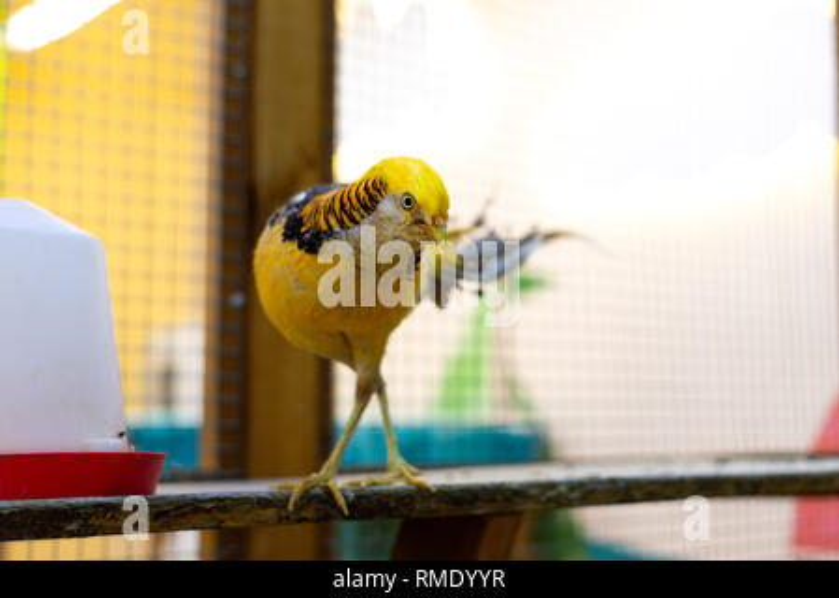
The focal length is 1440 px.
**Guess how far the bird is from the lens. Answer in centimeters. Just the number.**
112.3

